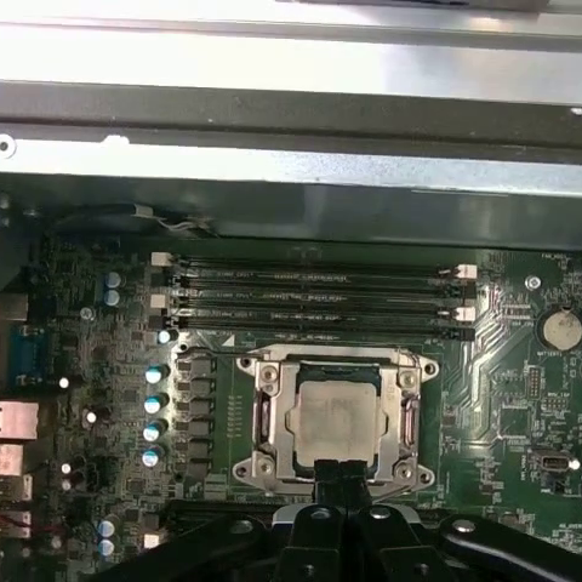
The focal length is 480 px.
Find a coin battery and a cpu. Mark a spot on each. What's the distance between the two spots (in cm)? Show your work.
Coin battery: at (557, 326), depth ≈ 24.1 cm
Cpu: at (334, 417), depth ≈ 23.7 cm
Offset in the image plane ≈ 12.1 cm
Depth offset = 24.1 - 23.7 = 0.4 cm
Distance = √(offset in the image plane² + depth offset²) = √(12.1² + 0.4²) = 12.1 cm
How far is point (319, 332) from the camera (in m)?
0.244
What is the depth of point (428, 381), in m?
0.246
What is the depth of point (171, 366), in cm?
24.4
